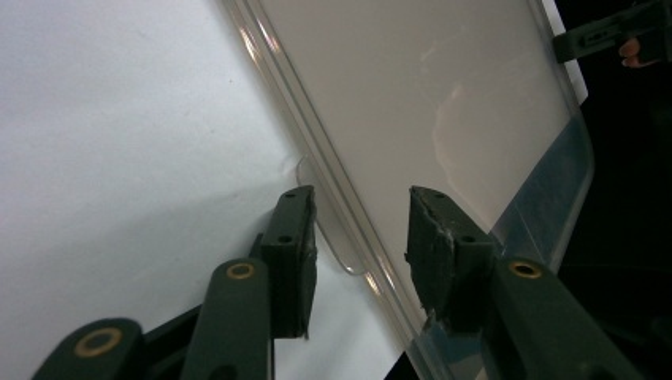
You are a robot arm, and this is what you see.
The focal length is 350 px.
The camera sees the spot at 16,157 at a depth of 70 mm.
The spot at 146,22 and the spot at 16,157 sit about 48 mm from each other.
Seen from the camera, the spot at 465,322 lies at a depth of 71 mm.
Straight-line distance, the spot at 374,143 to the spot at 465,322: 74 mm.
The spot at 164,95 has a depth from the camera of 95 mm.
